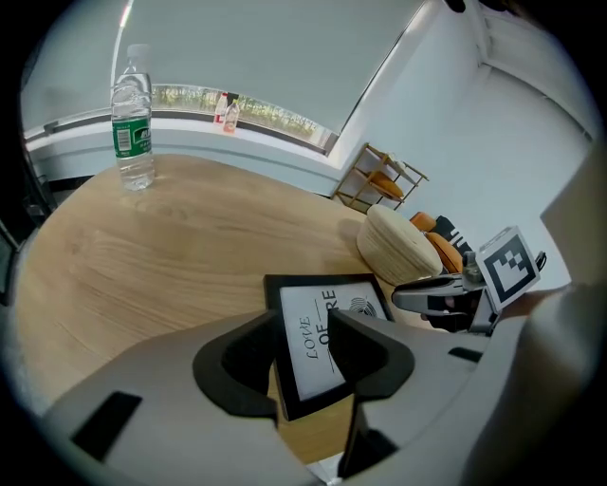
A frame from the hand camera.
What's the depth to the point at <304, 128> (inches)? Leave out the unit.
47.6
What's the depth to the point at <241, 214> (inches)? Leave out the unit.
9.6
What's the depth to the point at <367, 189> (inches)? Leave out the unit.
64.1
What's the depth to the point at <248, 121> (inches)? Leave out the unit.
37.7
